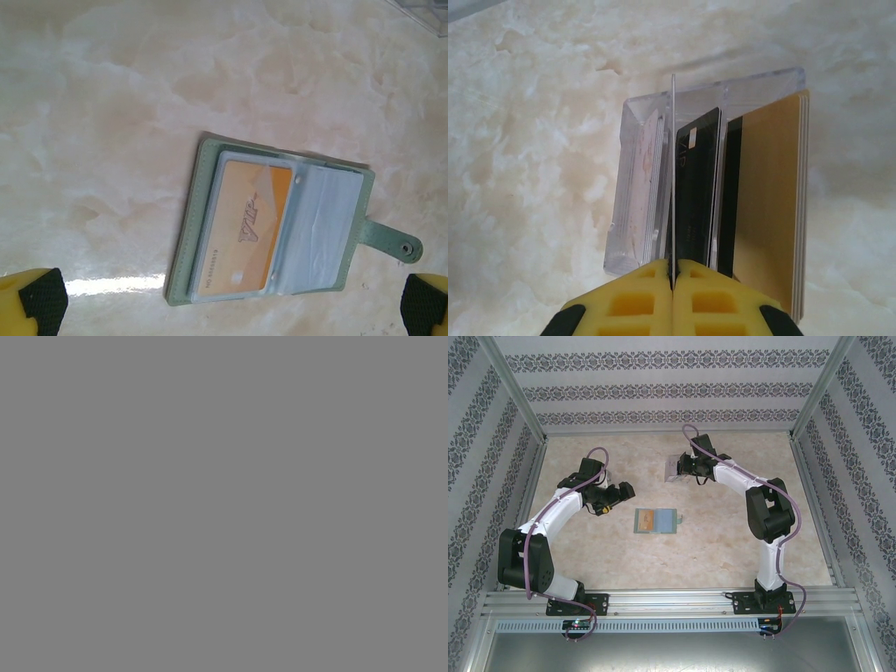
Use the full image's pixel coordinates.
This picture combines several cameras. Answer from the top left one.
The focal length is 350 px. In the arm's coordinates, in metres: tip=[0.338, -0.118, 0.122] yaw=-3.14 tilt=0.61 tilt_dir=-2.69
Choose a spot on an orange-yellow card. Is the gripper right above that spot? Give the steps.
Orange-yellow card: at (250, 228)
Spot straight below the gripper: (125, 191)
Gap right in the image ~ 0.075 m
Gap up in the image ~ -0.033 m
Image right, in the arm's axes = (cos(yaw), sin(yaw)) = (cos(-3.14), sin(-3.14)) = (-1.000, -0.002)
Image up, in the arm's axes = (-sin(yaw), cos(yaw)) = (0.002, -1.000)
Move = gap right * image right + gap up * image up = 0.075 * (-1.000, -0.002) + (-0.033) * (0.002, -1.000) = (-0.075, 0.033) m
Target = tip + move = (0.338, -0.118) + (-0.075, 0.033) = (0.263, -0.085) m
Length of the move = sqrt((-0.075)**2 + 0.033**2) = 0.082 m
Lined up (within 0.02 m)? 0.082 >= 0.02, so no
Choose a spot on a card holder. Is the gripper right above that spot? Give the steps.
Card holder: at (189, 239)
Spot straight below the gripper: (125, 191)
Gap right in the image ~ 0.036 m
Gap up in the image ~ -0.035 m
Image right, in the arm's axes = (cos(yaw), sin(yaw)) = (cos(-3.14), sin(-3.14)) = (-1.000, -0.002)
Image up, in the arm's axes = (-sin(yaw), cos(yaw)) = (0.002, -1.000)
Move = gap right * image right + gap up * image up = 0.036 * (-1.000, -0.002) + (-0.035) * (0.002, -1.000) = (-0.036, 0.035) m
Target = tip + move = (0.338, -0.118) + (-0.036, 0.035) = (0.302, -0.083) m
Length of the move = sqrt((-0.036)**2 + 0.035**2) = 0.050 m
Lined up (within 0.02 m)? 0.050 >= 0.02, so no
